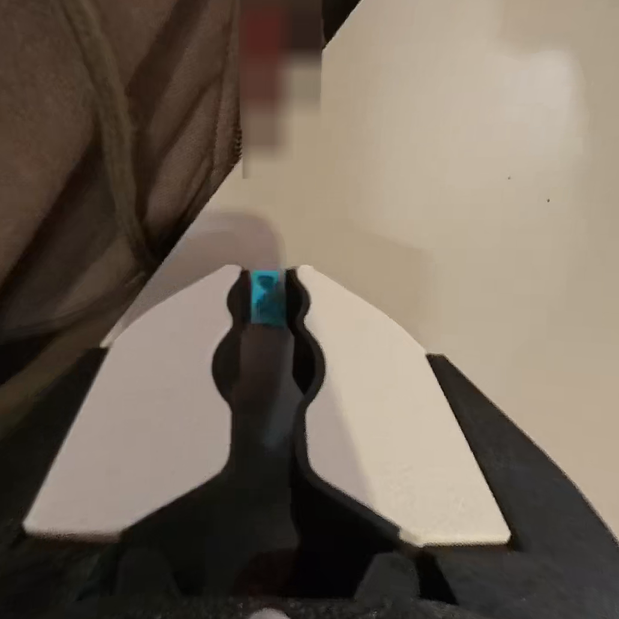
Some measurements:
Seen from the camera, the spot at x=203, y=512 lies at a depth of 6.9 cm.
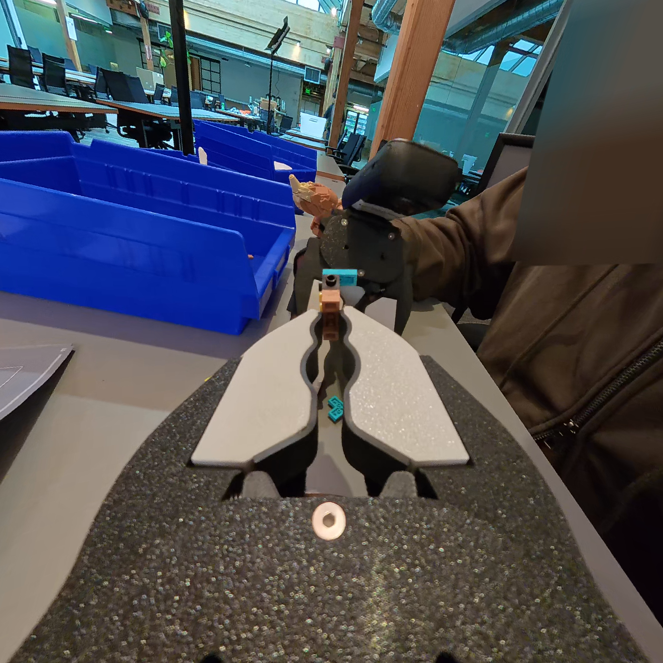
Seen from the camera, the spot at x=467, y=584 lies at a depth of 4.3 cm.
